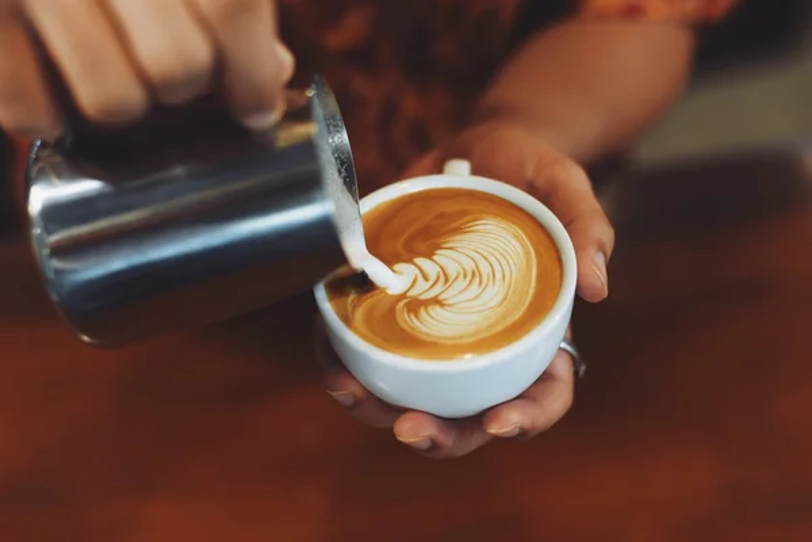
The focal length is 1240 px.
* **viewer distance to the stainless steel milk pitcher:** 43 cm
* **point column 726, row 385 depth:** 63 cm
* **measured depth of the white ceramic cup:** 47 cm
